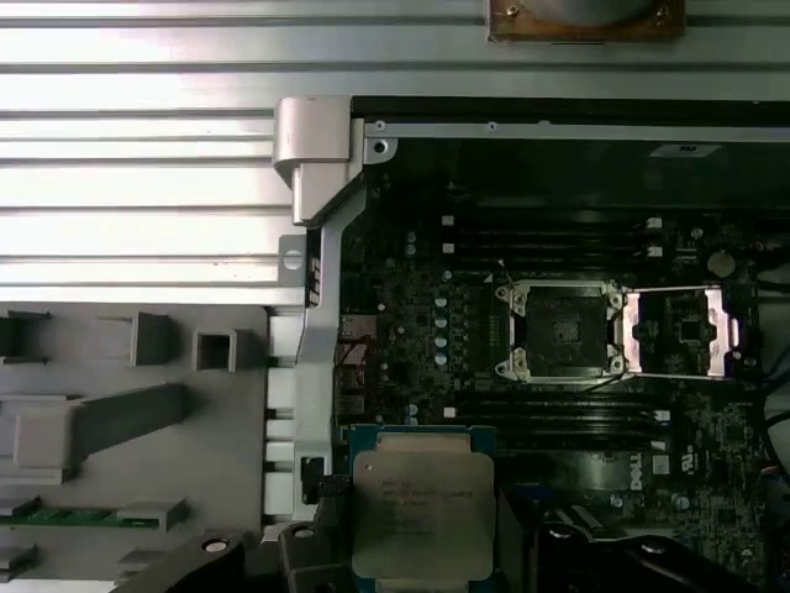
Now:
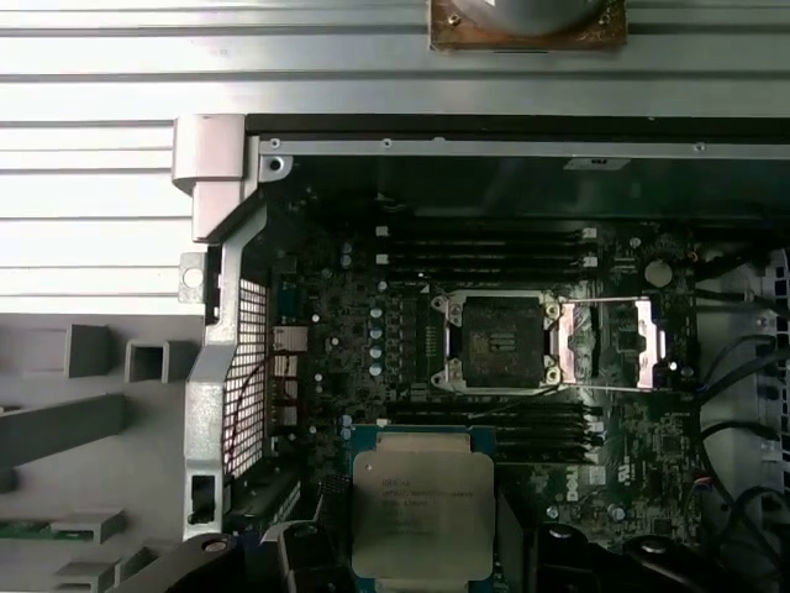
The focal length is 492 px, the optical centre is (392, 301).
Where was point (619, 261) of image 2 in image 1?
[681, 251]
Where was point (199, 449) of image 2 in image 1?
[308, 430]
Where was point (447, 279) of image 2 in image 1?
[510, 269]
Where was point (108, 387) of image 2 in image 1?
[168, 376]
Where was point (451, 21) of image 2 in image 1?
[509, 12]
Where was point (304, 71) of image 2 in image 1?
[362, 61]
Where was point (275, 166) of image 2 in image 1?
[380, 148]
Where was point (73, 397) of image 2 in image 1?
[134, 385]
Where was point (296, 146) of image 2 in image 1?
[401, 128]
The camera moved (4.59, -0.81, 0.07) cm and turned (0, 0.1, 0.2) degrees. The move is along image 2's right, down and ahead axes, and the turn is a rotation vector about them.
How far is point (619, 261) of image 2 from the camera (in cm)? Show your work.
Same point in image 1: (681, 251)
Lens distortion: small
Without the rotation = (681, 251) rotated by (0, -0.1, -0.2) degrees = (680, 250)
Disparity in x = 680 - 619 = 61 px
Pixels from centre = 680 - 392 = 288 px
Depth = (focal length * move right - pixels from centre * move ahead) / disparity = (492 * 4.59 - 288 * 0.07) / 61 = (2258.28 - 20.16) / 61 = 2238.12 / 61 = 36.7 cm
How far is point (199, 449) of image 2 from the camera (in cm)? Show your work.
Same point in image 1: (308, 430)
Lens distortion: small
Without the rotation = (308, 430) rotated by (0, -0.1, -0.2) degrees = (308, 430)
Disparity in x = 308 - 199 = 109 px
Pixels from centre = 308 - 392 = -84 px
Depth = (focal length * move right - pixels from centre * move ahead) / disparity = (492 * 4.59 - (-84) * 0.07) / 109 = (2258.28 - (-5.88)) / 109 = 2264.16 / 109 = 20.8 cm
